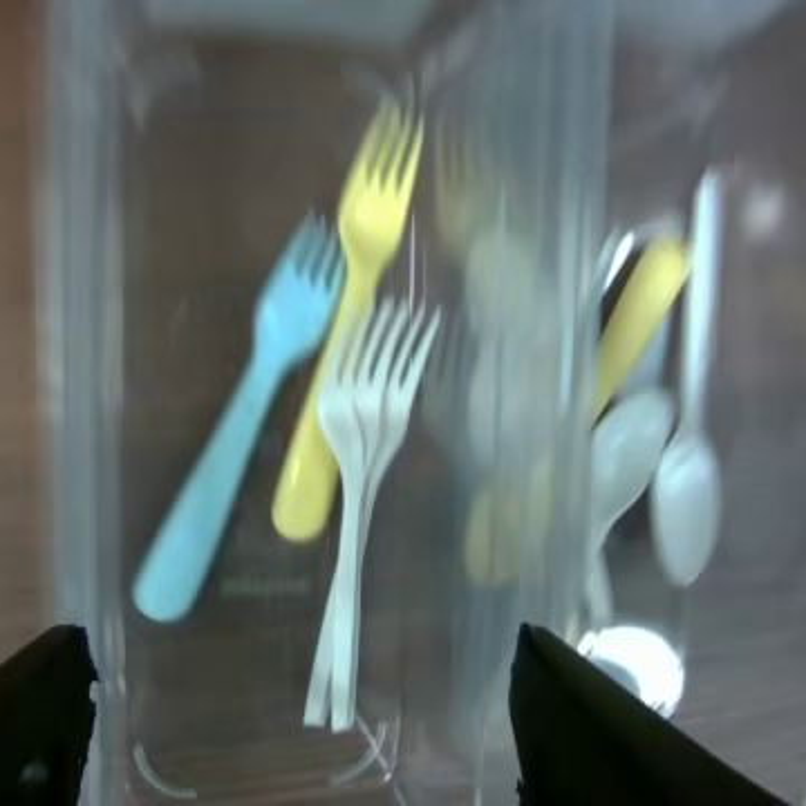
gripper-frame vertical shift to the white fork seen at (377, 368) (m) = down by 0.038
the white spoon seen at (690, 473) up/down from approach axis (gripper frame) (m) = down by 0.084
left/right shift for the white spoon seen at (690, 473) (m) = right by 0.159
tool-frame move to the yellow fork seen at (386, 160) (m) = right by 0.031, then up by 0.034, then forward by 0.217
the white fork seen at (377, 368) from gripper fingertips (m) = 0.193
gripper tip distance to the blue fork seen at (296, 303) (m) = 0.190
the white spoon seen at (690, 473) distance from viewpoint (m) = 0.298
